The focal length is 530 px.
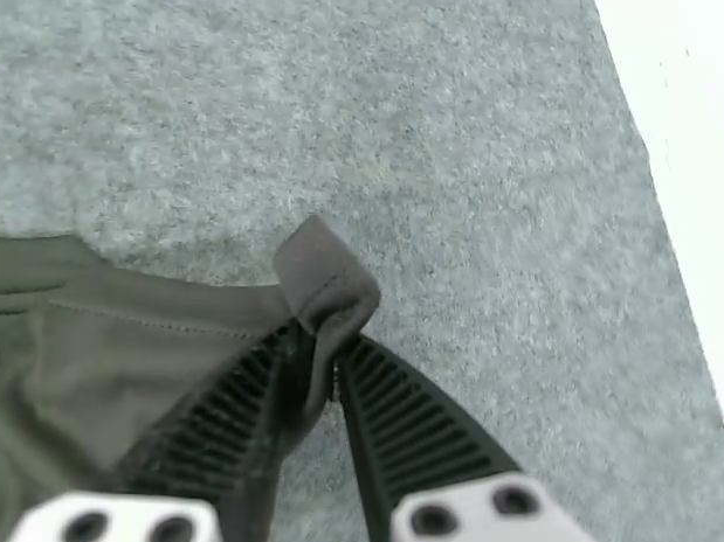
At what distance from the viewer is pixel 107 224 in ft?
0.596

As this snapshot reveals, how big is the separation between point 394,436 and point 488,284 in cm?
16.2

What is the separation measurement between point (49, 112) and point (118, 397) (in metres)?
0.099

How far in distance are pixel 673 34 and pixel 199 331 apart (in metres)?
0.294

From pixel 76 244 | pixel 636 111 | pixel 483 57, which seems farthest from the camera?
pixel 636 111

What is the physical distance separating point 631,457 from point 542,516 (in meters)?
0.232

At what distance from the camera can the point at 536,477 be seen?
245 mm

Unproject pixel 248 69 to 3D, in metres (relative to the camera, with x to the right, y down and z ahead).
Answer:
(-0.046, -0.082, 0.214)

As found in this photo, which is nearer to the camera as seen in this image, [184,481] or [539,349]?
[184,481]

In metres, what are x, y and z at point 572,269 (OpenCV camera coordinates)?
(0.107, -0.001, 0.273)

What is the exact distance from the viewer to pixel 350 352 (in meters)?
0.127

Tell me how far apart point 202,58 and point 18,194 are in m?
0.084

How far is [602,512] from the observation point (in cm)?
25.8

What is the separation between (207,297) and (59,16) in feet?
0.369

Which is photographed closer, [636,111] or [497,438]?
[497,438]

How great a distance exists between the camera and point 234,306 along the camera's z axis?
185mm

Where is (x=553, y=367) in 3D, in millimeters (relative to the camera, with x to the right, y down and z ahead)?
(92, 46, 258)

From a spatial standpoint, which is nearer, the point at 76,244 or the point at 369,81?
the point at 76,244

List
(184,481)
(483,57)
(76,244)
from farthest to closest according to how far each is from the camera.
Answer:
(483,57) > (76,244) > (184,481)

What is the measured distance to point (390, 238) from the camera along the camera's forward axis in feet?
0.755

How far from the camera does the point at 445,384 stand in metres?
0.232

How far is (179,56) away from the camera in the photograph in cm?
20.2

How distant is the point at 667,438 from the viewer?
284 mm
